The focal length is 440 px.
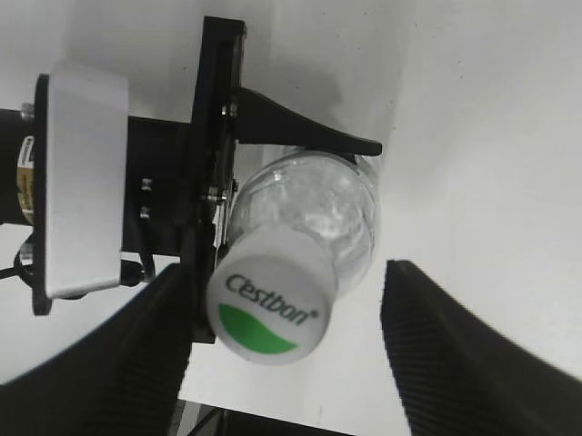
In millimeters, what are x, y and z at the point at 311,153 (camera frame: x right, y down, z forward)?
(7, -19, 181)

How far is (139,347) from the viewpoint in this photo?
0.268 ft

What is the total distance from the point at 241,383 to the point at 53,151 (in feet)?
0.865

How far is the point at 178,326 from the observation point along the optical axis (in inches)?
4.12

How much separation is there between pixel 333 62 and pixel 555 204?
0.499ft

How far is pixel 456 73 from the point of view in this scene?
0.816 ft

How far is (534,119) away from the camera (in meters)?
0.248

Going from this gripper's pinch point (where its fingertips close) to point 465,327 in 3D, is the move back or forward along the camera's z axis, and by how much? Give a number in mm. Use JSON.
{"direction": "back", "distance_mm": 36}

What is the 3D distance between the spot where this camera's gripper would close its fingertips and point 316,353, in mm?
219

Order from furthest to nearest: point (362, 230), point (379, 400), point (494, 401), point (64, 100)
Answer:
point (379, 400), point (362, 230), point (64, 100), point (494, 401)

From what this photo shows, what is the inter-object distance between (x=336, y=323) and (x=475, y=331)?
236 millimetres

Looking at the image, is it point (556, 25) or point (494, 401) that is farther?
point (556, 25)

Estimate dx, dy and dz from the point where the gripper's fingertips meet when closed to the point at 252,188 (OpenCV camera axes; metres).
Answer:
(-0.014, -0.030, 0.046)

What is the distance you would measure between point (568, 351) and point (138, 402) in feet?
0.957

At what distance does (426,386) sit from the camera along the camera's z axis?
0.090 meters

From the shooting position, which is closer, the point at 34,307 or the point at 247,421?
the point at 34,307

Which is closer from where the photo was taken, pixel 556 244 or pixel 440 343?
pixel 440 343

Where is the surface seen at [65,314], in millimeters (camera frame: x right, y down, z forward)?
(-180, 90, 356)

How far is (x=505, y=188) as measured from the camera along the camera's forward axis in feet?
0.860

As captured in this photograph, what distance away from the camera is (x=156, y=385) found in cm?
9.2

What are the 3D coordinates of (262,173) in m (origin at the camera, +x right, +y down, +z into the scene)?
(-0.012, -0.011, 0.174)

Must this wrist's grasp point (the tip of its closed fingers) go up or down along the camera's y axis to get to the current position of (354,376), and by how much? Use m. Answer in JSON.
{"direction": "down", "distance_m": 0.101}

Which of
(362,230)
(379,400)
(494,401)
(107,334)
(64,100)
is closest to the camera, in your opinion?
(494,401)

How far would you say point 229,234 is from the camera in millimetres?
169

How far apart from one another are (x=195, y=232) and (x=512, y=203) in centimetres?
18.4

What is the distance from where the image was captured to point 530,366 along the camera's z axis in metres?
0.073

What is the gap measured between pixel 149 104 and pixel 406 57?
0.161 metres
